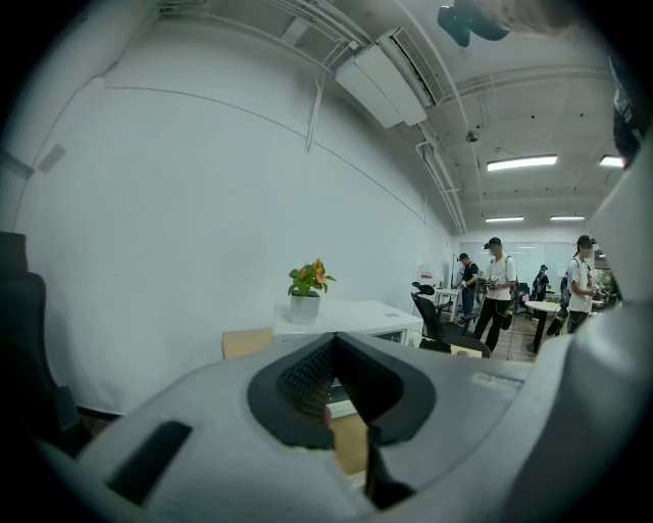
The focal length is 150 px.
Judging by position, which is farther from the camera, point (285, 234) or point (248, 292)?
point (285, 234)

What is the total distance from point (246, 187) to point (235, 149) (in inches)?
10.18

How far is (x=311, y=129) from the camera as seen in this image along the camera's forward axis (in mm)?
1015

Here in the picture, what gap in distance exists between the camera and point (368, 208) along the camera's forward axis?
4.883 ft

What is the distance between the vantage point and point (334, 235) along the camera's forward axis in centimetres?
120.6

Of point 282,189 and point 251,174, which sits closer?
point 251,174

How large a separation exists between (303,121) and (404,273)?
209.0 centimetres

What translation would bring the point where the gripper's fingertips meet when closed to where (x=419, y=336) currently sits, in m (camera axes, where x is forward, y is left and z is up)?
(0.278, -0.258, -0.175)

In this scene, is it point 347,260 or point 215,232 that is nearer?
point 215,232

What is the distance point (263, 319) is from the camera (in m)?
0.870

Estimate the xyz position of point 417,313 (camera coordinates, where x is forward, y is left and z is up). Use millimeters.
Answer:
(2337, -1506, -921)

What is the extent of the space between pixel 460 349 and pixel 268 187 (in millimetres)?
1448

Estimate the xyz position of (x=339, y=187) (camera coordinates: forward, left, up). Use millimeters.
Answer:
(1237, -85, 609)

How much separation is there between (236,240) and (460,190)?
16.962 feet

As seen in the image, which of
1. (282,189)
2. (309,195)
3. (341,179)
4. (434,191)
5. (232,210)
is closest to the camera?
(232,210)

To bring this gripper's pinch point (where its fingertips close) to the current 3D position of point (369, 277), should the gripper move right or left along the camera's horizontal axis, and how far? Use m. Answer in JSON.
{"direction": "right", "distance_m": 0.398}

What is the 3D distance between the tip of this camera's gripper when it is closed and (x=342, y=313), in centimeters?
34.0

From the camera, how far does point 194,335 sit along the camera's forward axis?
0.621 metres

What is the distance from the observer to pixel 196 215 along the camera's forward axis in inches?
25.03

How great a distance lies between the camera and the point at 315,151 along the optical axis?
107.8cm

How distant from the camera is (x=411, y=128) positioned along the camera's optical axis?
171.9 cm

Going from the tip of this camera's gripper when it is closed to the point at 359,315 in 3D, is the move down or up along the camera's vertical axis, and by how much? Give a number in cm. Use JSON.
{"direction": "down", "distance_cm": 10.9}

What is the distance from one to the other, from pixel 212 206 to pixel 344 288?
109.7 centimetres

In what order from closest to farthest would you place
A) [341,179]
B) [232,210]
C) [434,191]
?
1. [232,210]
2. [341,179]
3. [434,191]

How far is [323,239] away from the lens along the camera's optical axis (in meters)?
1.143

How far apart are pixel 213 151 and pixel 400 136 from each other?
2.661 metres

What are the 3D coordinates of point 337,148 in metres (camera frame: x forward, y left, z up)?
(1.216, -0.072, 0.996)
